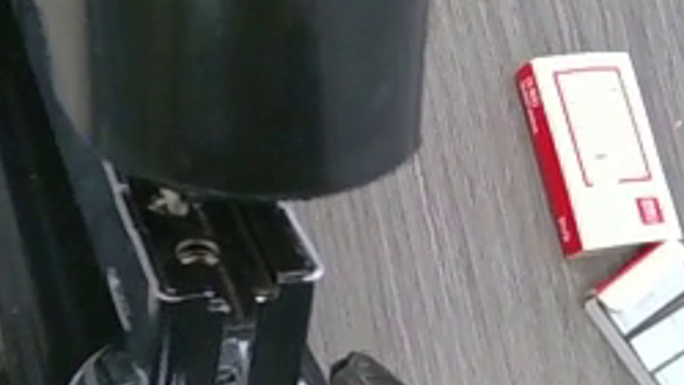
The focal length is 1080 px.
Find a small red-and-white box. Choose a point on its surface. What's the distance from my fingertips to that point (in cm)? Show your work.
Where the fingertips would meet: pixel (165, 371), depth ≈ 14.9 cm
Small red-and-white box: pixel (594, 138), depth ≈ 36.1 cm
Ahead = object depth - fingertip depth = 36.1 - 14.9 = 21.2 cm
Right of the fingertips ≈ 14.0 cm
Down from the fingertips ≈ -5.2 cm
Distance = √(ahead² + right² + down²) = √(21.2² + 14.0² + (-5.2)²) = 25.9 cm
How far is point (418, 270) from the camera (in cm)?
34.9
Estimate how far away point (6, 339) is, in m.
0.132
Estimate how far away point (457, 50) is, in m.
0.376
